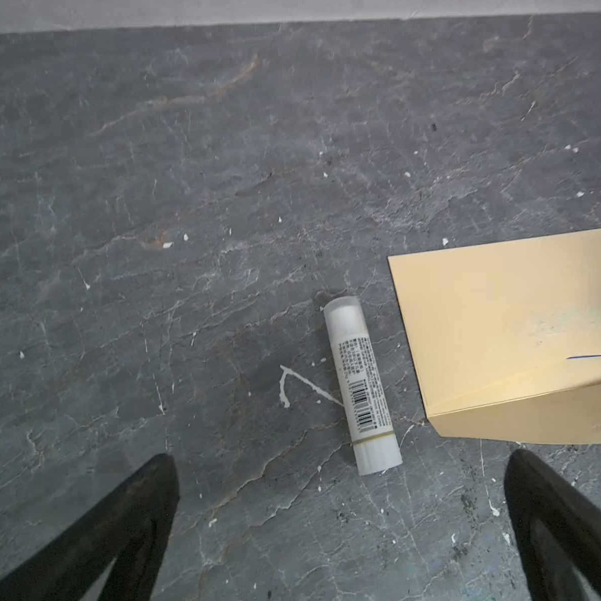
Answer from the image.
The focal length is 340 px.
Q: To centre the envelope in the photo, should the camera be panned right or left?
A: Right.
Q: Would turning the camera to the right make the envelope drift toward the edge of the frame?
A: No.
